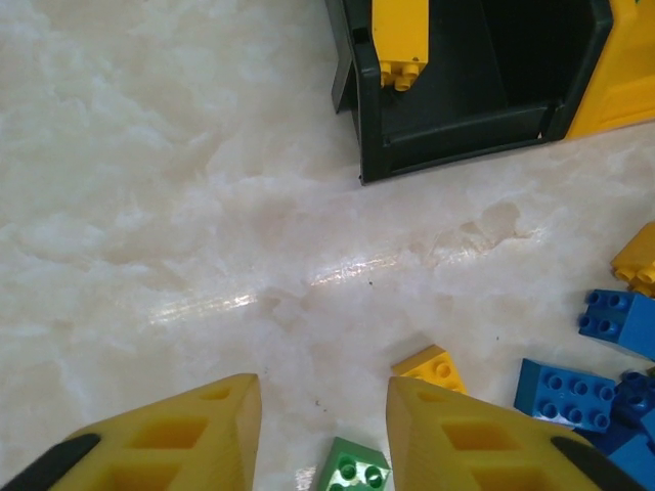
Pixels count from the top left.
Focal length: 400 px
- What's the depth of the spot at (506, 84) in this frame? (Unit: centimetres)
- 25.2 centimetres from the camera.
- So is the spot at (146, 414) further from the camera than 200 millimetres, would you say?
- No.
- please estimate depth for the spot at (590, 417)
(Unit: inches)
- I'd estimate 9.2 inches.
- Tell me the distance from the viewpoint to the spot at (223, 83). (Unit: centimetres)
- I'd estimate 24.7 centimetres.
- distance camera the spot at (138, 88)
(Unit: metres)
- Around 0.243 metres.
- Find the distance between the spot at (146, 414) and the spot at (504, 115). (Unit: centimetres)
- I'd say 21.5 centimetres.
